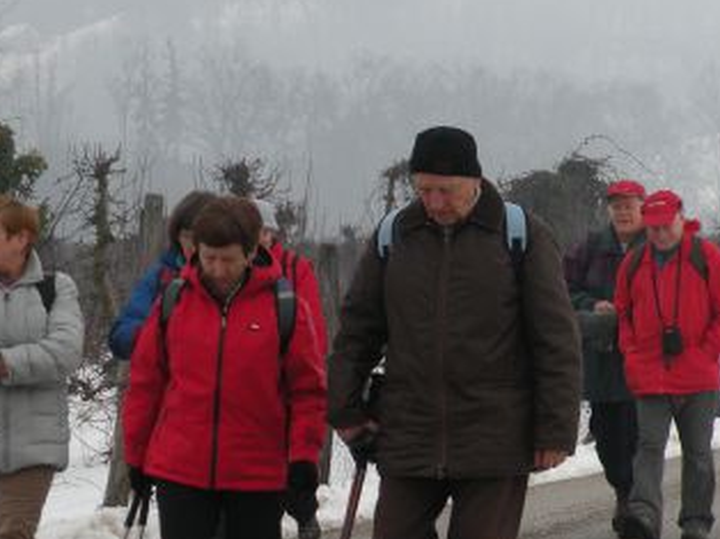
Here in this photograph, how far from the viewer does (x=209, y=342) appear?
546cm

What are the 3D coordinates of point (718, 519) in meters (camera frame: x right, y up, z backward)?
(2.34, -1.63, -10.54)

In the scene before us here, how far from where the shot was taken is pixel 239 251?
5.38 m

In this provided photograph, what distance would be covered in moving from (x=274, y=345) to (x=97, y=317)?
17304 mm

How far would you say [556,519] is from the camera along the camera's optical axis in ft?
35.6

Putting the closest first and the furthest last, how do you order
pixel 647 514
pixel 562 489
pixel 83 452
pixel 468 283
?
pixel 468 283
pixel 647 514
pixel 562 489
pixel 83 452

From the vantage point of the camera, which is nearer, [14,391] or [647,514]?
[14,391]

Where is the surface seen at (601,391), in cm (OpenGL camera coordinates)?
(145, -73, -976)

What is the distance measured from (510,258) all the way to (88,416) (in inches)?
640

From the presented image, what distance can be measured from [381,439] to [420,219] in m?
0.72

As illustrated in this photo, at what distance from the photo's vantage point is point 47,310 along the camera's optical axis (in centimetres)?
686

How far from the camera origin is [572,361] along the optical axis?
516 centimetres

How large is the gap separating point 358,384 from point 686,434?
14.8ft

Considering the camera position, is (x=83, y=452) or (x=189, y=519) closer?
(x=189, y=519)

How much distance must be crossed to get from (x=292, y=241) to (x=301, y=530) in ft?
35.2

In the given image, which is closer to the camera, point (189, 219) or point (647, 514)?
point (189, 219)

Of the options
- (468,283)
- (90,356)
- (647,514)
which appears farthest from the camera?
(90,356)

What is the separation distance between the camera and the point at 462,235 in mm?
5230

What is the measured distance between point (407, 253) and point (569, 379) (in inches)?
26.0

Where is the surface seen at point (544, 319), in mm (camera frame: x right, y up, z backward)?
(586, -160, -5186)

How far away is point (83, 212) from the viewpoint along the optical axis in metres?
19.6

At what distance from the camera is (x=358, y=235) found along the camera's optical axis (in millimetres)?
54848

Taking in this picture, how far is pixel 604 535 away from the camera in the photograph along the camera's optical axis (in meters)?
9.99
